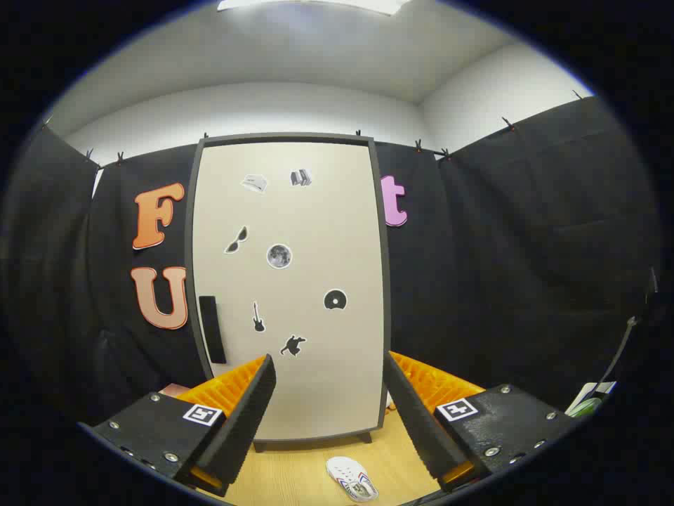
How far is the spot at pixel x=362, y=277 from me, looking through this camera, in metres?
0.413 metres
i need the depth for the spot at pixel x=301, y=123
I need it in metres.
1.328 metres
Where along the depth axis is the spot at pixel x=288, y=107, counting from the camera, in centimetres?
132.5 centimetres
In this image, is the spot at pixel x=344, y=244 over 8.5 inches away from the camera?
yes
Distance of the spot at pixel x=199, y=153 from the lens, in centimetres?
36.7 centimetres
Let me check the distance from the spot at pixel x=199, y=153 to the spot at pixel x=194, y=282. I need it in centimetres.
29.6 centimetres
